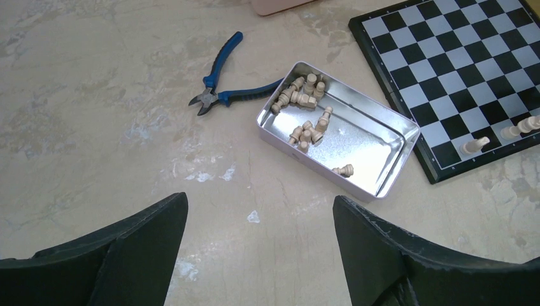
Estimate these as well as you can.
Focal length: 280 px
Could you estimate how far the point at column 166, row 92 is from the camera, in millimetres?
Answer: 429 millimetres
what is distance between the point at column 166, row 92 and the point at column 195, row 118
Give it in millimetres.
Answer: 66 millimetres
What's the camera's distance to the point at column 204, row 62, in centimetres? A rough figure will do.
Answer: 44 centimetres
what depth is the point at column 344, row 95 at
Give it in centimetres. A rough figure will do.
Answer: 39 centimetres
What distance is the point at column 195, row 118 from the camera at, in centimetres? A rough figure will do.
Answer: 42 centimetres
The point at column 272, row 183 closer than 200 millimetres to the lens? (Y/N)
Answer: N
